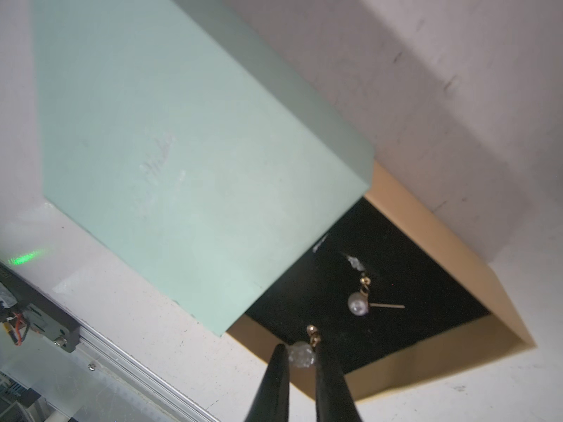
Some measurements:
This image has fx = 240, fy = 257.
Of the pair the spot at pixel column 273, row 179 and the spot at pixel column 448, row 339, the one farther out is the spot at pixel column 448, row 339.
Of the pair the mint-green sleeve @ column 188, row 164 and the spot at pixel column 316, row 302, the one farther out is the spot at pixel column 316, row 302.
The spot at pixel column 534, row 199 sits 7.5 cm from the camera.
The distance from the camera to the spot at pixel column 213, row 207 comes out to 6.7 cm.
From the viewpoint of this photo, the spot at pixel column 171, row 93 is 5.7 cm away.
The camera is separated from the spot at pixel column 436, row 71 by 6.8 cm.
